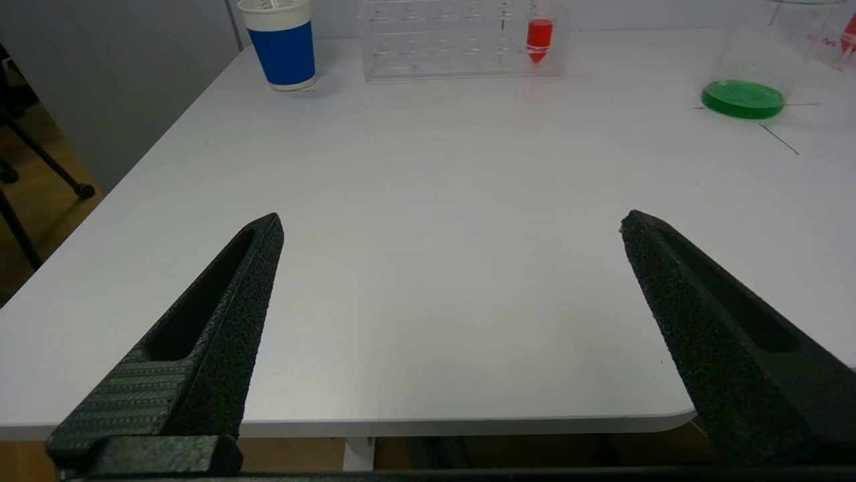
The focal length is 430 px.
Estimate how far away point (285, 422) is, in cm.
21.7
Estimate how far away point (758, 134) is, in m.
0.396
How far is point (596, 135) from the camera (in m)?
0.407
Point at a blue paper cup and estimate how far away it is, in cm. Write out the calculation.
Location: (281, 35)
Edge pixels: (254, 46), (312, 41)
Apparent size = sqrt((312 - 254)^2 + (46 - 41)^2) = 58 px
Real size ≈ 6.4 cm
Depth = focal length * real size / apparent size = 430 * 6.4 / 58 = 47.4 cm
